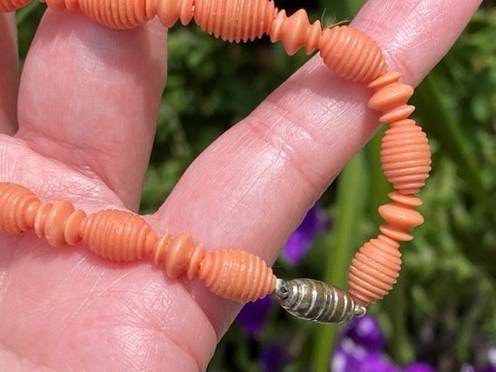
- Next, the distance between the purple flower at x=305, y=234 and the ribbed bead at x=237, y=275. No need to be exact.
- Around 8 centimetres.
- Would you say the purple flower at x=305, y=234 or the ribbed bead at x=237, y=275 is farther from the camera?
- The purple flower.
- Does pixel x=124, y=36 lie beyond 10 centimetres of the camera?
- Yes.
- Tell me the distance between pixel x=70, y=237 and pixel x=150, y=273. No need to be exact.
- Around 2 centimetres.
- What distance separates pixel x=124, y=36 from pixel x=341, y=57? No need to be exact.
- Around 5 centimetres.
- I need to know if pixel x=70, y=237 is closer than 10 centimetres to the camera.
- No.
